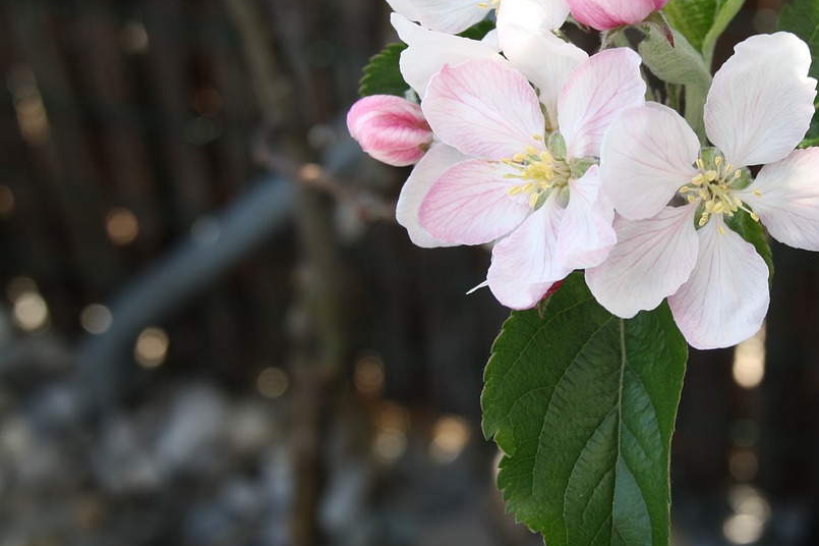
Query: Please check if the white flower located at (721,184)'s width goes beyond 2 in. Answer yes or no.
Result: No
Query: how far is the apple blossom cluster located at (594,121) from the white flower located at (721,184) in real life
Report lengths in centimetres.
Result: 2.4 cm
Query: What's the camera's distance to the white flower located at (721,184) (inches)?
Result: 10.7 in
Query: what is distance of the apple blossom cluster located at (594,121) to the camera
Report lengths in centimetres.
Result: 26.1 cm
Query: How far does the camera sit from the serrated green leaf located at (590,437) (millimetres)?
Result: 283 mm
